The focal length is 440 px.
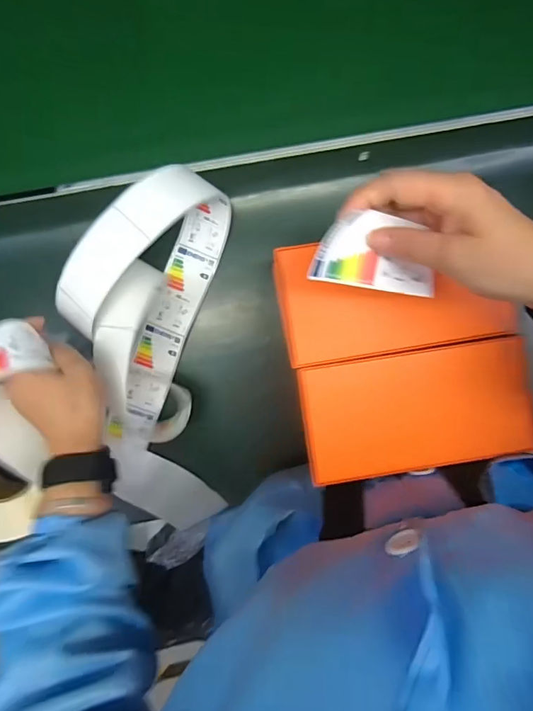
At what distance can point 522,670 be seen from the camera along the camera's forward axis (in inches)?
6.74

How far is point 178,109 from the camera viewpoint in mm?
940

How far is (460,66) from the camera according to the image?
0.819 metres

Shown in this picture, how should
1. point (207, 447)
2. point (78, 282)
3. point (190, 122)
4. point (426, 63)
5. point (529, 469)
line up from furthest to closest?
point (190, 122) → point (426, 63) → point (207, 447) → point (78, 282) → point (529, 469)

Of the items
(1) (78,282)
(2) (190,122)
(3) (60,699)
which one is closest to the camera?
(3) (60,699)

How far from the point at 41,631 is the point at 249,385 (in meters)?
0.311

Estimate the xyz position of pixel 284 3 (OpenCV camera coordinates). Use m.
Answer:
(0.040, -0.762, 0.868)

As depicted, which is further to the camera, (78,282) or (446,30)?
(446,30)

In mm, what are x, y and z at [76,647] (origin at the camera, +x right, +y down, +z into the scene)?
(-118, 181, 301)

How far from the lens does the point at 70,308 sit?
426mm

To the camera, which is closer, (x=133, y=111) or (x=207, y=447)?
(x=207, y=447)

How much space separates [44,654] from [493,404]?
355 mm

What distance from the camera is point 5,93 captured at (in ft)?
2.514

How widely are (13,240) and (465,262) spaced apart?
21.21 inches

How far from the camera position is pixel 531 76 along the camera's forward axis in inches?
29.05

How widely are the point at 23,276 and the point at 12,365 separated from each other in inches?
10.19

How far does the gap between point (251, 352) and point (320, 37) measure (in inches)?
31.20

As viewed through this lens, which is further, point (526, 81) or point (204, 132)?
point (204, 132)

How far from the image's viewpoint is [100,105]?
0.879 meters

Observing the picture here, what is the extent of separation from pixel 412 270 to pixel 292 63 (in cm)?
87.8

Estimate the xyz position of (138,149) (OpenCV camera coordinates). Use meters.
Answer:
(-0.284, -0.468, 0.951)

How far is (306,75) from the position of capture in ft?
3.051

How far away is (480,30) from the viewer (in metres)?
0.777
